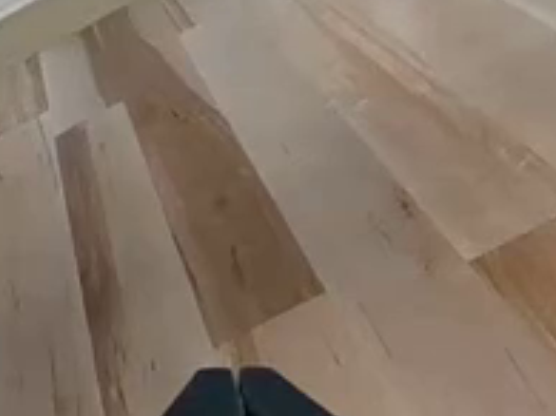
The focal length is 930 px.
From where the picture was taken, the spot at pixel column 263, row 306 is about 33.0cm away.
From where the picture was taken, the spot at pixel column 332, row 206 is about 36.2cm away.
From where the picture was taken, the spot at pixel column 32, row 317 is about 37.9cm away.
From where the picture was taken, the spot at pixel column 272, row 27 is about 51.4cm away.
From where the picture was taken, the spot at pixel column 335, row 363 is about 29.6cm away.
From where the picture was taken, the spot at pixel column 44, row 86 is about 58.0cm away.
